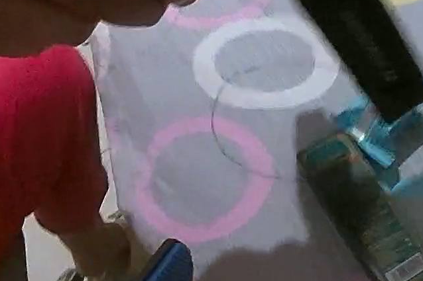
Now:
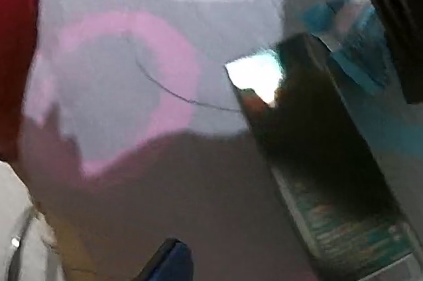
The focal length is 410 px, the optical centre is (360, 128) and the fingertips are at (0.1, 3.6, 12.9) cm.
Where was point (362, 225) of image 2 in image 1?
[388, 238]
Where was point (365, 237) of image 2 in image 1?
[391, 244]
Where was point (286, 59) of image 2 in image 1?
[334, 149]
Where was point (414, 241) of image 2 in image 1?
[418, 244]
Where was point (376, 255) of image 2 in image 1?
[399, 254]
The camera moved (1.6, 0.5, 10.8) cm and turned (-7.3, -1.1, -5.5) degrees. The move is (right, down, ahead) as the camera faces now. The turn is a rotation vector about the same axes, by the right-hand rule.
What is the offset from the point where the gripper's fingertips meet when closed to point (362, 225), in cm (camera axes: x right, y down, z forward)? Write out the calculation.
Match in image 1: (388, 238)
Lens distortion: too large to triangulate
Depth by eye: about 13.2 cm
Right of the camera = (x - centre x) * depth / focal length = (362 - 360) * 13.2 / 410 = 0.1 cm
Down from the camera = (y - centre y) * depth / focal length = (225 - 128) * 13.2 / 410 = 3.1 cm
From the fingertips = (right, down, depth) - fingertips = (0.1, 3.1, 13.2) - (0.1, 3.6, 12.9) = (0.0, -0.5, 0.3) cm
Between the fingers? yes
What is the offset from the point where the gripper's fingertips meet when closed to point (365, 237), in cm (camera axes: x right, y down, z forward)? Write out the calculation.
Match in image 1: (391, 244)
Lens distortion: too large to triangulate
Depth by eye: about 13.0 cm
Right of the camera = (x - centre x) * depth / focal length = (365 - 360) * 13.0 / 410 = 0.2 cm
Down from the camera = (y - centre y) * depth / focal length = (237 - 128) * 13.0 / 410 = 3.5 cm
From the fingertips = (right, down, depth) - fingertips = (0.2, 3.5, 13.0) - (0.1, 3.6, 12.9) = (0.1, -0.1, 0.1) cm
Between the fingers? yes
